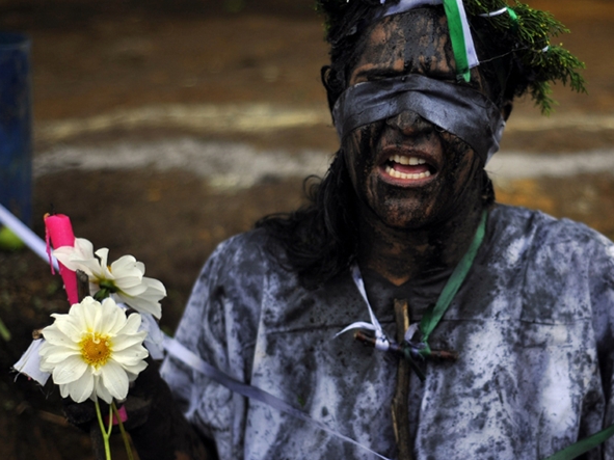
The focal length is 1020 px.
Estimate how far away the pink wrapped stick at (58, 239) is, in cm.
268.2
